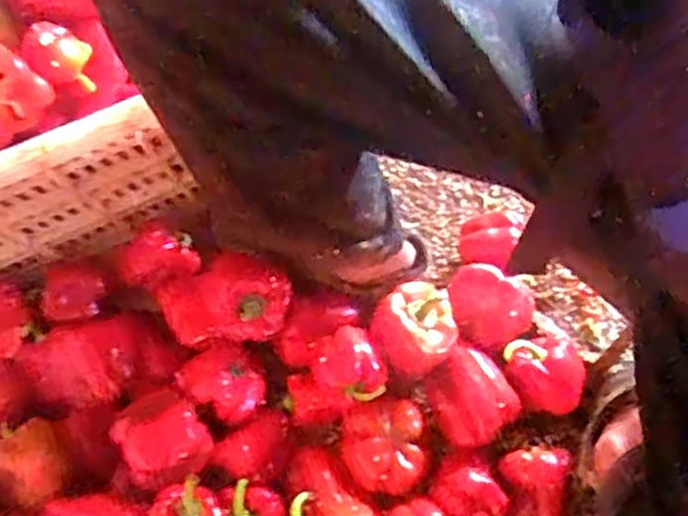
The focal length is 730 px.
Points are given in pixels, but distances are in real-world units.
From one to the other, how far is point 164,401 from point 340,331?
18.5 centimetres

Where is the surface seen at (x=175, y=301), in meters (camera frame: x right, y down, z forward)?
(-0.172, 0.044, 0.758)

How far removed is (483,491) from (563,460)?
3.53 inches

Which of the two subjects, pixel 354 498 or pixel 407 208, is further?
pixel 407 208

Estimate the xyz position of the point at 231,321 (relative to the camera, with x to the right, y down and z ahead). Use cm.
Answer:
(-10.9, 6.2, 72.4)

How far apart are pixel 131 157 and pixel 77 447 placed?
0.931 feet

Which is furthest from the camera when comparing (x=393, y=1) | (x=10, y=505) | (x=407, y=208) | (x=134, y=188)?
(x=407, y=208)

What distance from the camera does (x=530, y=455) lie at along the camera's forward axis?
0.717 m

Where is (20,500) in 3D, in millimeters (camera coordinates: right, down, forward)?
(-300, 225, 697)

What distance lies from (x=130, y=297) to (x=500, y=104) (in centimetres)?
53.1

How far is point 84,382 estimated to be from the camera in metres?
0.744

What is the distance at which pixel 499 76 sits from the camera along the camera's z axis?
1.464 feet

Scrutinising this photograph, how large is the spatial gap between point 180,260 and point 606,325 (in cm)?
48.5

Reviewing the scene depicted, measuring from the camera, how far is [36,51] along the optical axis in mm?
615

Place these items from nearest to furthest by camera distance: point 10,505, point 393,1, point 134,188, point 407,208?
point 393,1
point 10,505
point 134,188
point 407,208

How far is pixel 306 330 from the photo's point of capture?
30.30 inches

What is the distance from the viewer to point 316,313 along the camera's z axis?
0.770 m

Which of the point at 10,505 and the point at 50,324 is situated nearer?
the point at 10,505

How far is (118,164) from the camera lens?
711 millimetres

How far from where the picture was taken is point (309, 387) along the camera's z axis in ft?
2.572

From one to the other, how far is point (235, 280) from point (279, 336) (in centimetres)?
8.4

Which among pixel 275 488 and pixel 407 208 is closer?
pixel 275 488

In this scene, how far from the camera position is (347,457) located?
2.471 feet
